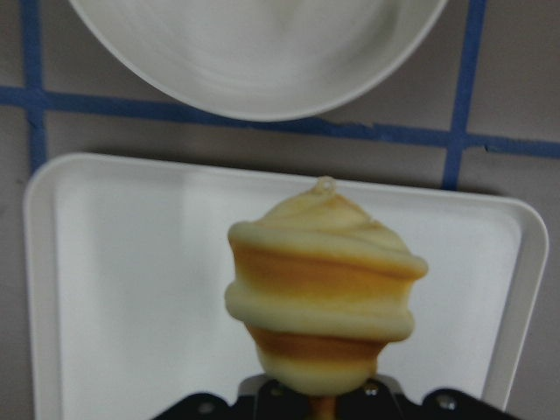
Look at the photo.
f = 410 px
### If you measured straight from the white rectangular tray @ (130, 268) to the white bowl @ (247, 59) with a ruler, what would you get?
My estimate is 13.7 cm.

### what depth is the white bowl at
About 21.7 cm.

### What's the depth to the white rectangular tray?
24.0 cm, roughly.

